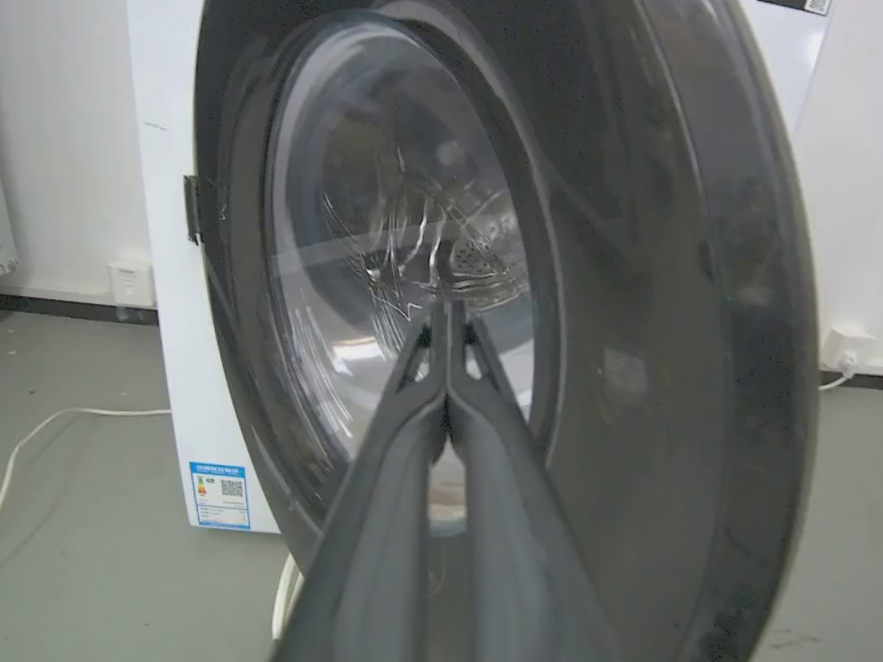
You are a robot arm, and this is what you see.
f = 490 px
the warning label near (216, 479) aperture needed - 67 millimeters.
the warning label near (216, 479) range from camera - 603 millimeters.
